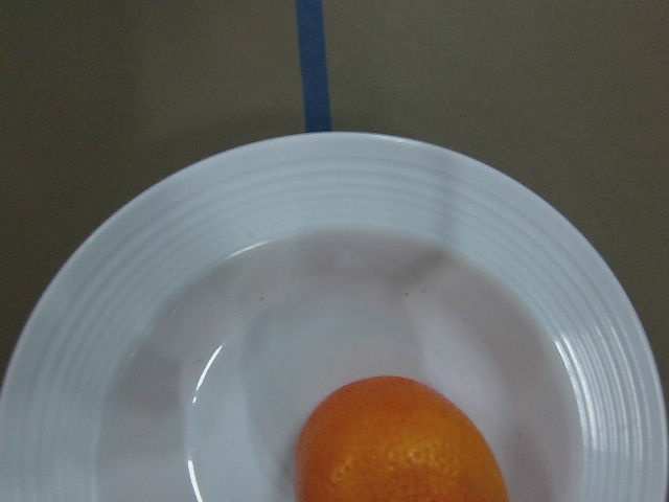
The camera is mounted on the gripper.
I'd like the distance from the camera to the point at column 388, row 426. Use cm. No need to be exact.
15
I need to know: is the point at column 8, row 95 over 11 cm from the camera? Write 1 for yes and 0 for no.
1
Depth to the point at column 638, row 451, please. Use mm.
166
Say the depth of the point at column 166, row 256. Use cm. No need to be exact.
15
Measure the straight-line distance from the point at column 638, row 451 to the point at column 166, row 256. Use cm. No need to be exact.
17
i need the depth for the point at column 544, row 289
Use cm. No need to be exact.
17
